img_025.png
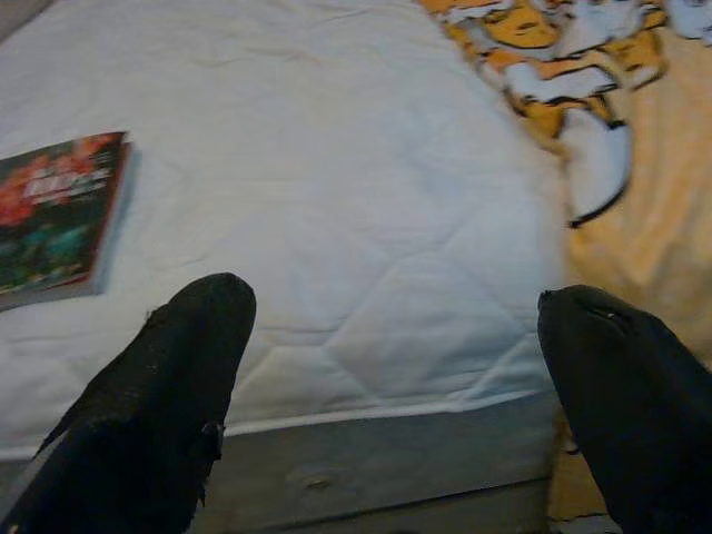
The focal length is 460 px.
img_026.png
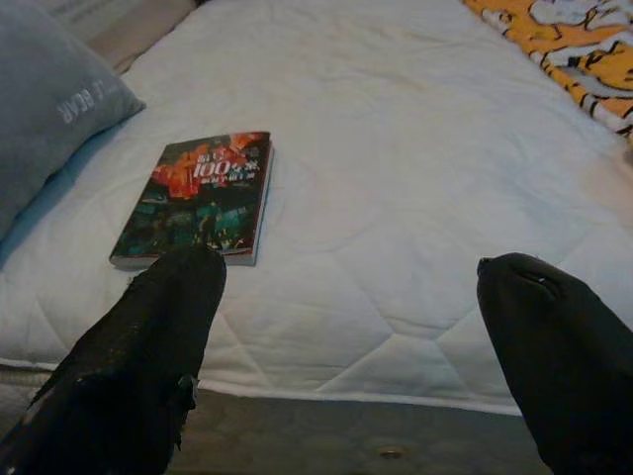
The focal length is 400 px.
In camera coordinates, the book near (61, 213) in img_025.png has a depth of 0.401 meters.
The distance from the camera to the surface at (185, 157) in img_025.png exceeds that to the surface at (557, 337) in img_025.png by 0.386 meters.
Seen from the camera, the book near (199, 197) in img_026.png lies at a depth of 0.448 meters.
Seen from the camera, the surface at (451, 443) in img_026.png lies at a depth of 0.435 meters.
